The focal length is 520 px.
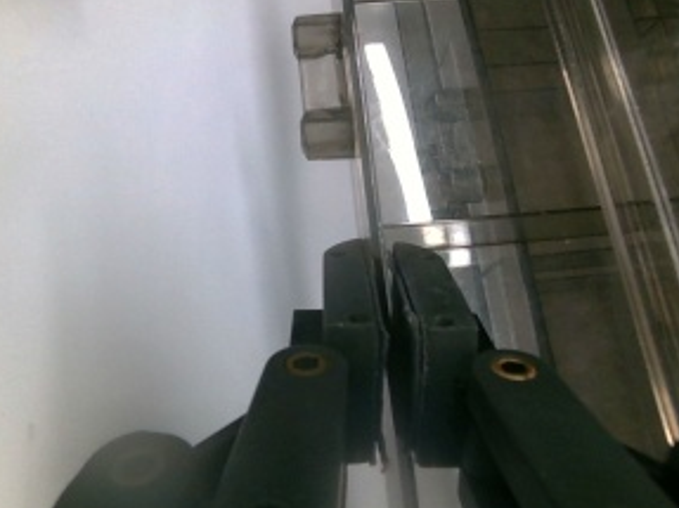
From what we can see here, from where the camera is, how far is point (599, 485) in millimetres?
52

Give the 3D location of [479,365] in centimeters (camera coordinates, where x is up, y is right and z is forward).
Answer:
(-1.6, 2.0, 7.3)

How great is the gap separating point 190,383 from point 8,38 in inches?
6.65

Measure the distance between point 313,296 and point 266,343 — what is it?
0.93 inches

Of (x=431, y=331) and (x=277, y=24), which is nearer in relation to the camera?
(x=431, y=331)

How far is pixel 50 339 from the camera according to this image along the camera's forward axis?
180mm

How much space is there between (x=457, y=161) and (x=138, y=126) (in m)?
0.13

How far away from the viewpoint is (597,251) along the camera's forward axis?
0.588 ft

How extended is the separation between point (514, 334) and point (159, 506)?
5.57 inches

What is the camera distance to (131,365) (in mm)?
178

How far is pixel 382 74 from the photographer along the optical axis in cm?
20.8

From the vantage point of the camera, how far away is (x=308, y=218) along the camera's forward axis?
196 mm

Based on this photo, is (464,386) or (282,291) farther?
(282,291)

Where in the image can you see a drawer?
(545, 150)

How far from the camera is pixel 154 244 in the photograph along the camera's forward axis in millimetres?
191

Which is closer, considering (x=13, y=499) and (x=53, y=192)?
(x=13, y=499)

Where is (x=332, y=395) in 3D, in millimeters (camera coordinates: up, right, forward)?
(-18, -1, 65)

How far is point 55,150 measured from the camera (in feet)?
0.66
